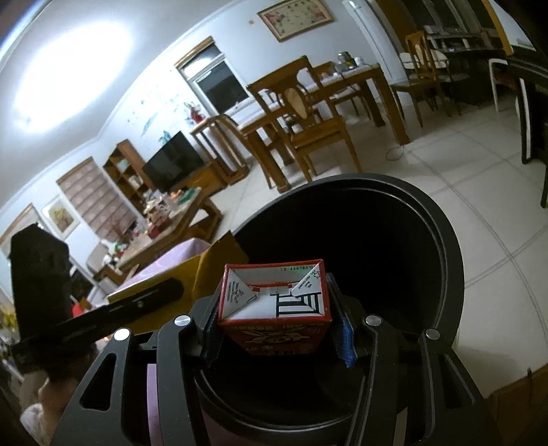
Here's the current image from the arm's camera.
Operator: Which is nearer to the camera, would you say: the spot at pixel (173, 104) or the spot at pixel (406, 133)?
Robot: the spot at pixel (406, 133)
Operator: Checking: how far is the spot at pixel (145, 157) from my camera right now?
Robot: about 3.48 metres
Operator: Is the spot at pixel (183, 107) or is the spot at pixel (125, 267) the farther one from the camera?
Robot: the spot at pixel (183, 107)
